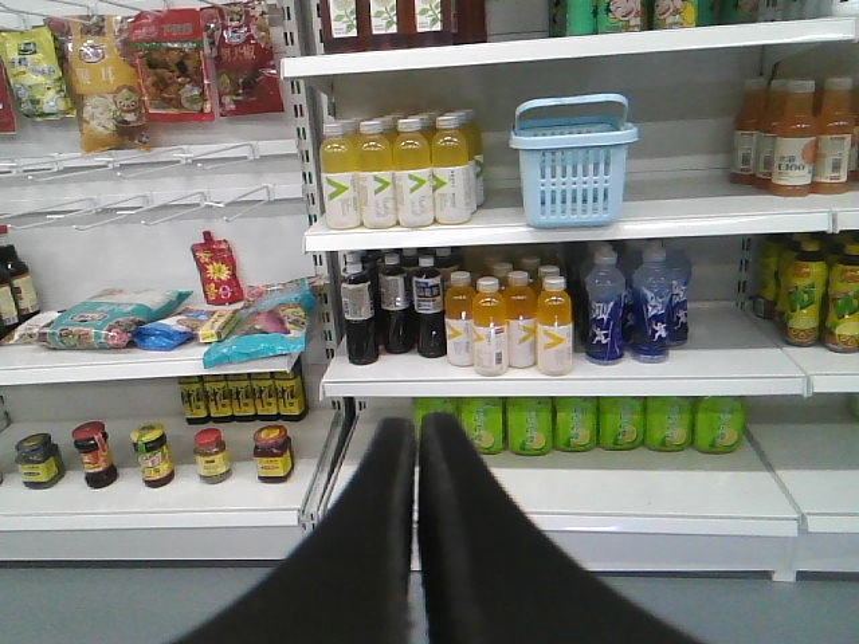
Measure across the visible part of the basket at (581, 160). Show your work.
Physical span ≈ 16.3 cm
Edge pixels: (520, 166), (626, 157)
Span in the image = √((626 - 520)² + (166 - 157)²) = 106 px
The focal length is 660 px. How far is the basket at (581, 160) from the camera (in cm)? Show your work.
Distance from the camera = focal length · physical span / span in the image = 660 · 16.3 / 106 = 101.5 cm
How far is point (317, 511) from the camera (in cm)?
133.0
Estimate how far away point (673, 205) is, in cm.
118.7
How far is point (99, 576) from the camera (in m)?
1.392
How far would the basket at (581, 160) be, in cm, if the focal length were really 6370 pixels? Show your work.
Distance from the camera = focal length · physical span / span in the image = 6370 · 16.3 / 106 = 979.5 cm
